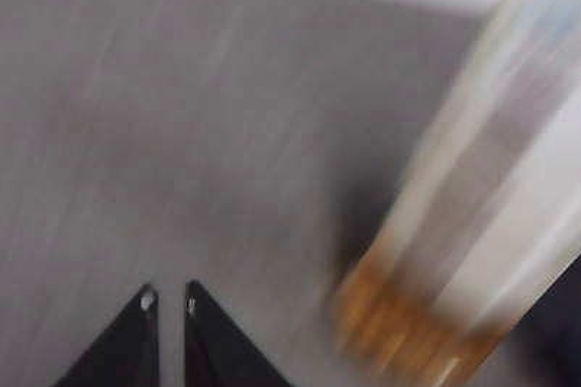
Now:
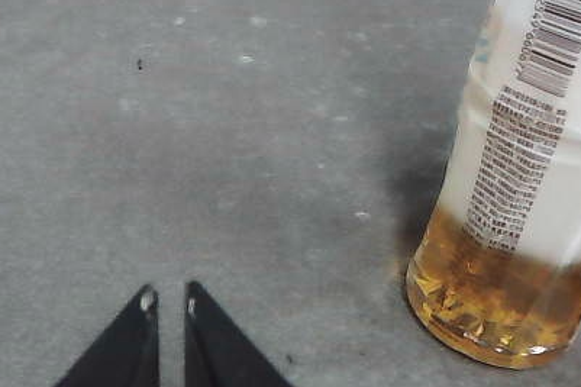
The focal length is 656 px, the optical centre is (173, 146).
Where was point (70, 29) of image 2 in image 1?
[43, 3]
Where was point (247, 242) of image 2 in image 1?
[194, 245]
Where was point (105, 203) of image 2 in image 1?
[61, 188]
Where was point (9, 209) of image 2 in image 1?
out of view
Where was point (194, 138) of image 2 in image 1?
[155, 134]
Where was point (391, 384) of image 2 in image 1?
out of view
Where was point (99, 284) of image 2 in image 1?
[47, 269]
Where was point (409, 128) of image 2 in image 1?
[357, 152]
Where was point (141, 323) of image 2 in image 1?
on the gripper
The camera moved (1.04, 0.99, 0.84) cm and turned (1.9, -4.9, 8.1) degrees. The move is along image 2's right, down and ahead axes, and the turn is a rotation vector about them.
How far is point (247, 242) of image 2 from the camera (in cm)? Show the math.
Match in image 1: (194, 245)
Lens distortion: small
Without the rotation = (194, 245) rotated by (-1.9, 4.9, -8.1) degrees = (266, 260)
Parallax in x = 266 - 247 = 19 px
Pixels from centre = 266 - 173 = 93 px
Depth = (focal length * move right - pixels from centre * move ahead) / parallax = (656 * 1.04 - 93 * 0.84) / 19 = (682.24 - 78.12) / 19 = 604.12 / 19 = 31.8 cm
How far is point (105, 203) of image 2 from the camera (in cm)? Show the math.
Match in image 1: (61, 188)
Lens distortion: small
Without the rotation = (61, 188) rotated by (-1.9, 4.9, -8.1) degrees = (126, 221)
Parallax in x = 126 - 105 = 21 px
Pixels from centre = 126 - 173 = -47 px
Depth = (focal length * move right - pixels from centre * move ahead) / parallax = (656 * 1.04 - (-47) * 0.84) / 21 = (682.24 - (-39.48)) / 21 = 721.72 / 21 = 34.4 cm
